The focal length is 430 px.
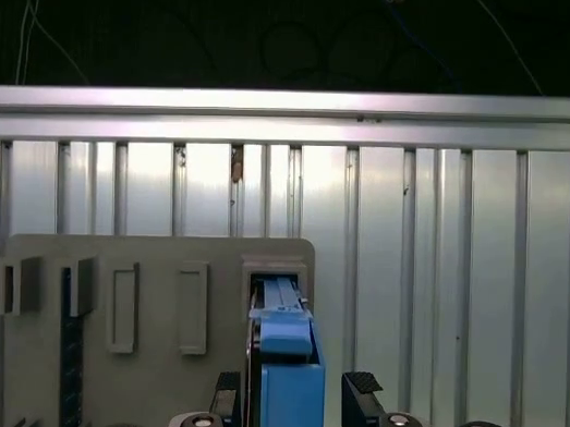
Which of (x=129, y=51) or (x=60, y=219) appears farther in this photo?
(x=129, y=51)

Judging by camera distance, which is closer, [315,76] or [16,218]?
[16,218]

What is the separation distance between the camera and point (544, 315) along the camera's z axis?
12.18 inches

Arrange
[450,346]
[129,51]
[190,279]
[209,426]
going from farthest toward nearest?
[129,51]
[450,346]
[190,279]
[209,426]

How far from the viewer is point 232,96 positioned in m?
0.298

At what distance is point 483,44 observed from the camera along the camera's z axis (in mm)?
1126

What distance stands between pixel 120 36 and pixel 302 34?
465 mm

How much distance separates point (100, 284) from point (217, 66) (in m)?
0.920

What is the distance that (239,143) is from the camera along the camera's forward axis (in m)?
0.300

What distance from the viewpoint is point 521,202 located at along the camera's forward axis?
0.310 m

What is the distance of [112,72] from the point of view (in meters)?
1.089

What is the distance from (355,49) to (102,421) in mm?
1042

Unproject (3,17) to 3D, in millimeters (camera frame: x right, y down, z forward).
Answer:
(-726, -506, 1085)

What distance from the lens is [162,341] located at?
28.4 centimetres

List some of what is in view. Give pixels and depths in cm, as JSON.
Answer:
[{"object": "disk", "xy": [287, 373], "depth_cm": 13.8}]

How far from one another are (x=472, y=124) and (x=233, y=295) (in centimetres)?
20.3

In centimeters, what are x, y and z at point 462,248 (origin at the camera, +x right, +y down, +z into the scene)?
(12.5, 2.5, 31.0)

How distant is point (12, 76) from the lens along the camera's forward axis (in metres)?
1.082
